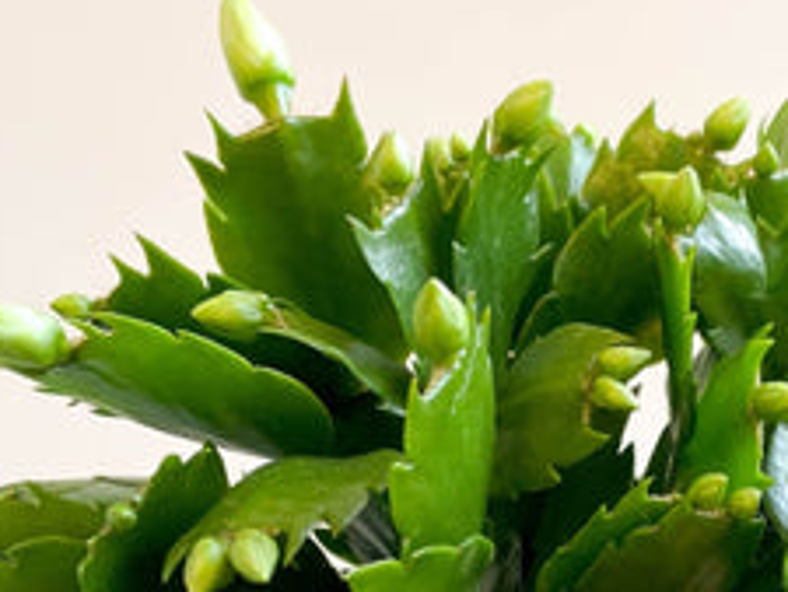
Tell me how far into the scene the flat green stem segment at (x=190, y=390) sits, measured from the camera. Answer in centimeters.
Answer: About 34.5 cm.
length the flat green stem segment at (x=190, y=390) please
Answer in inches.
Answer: About 1.6 in.
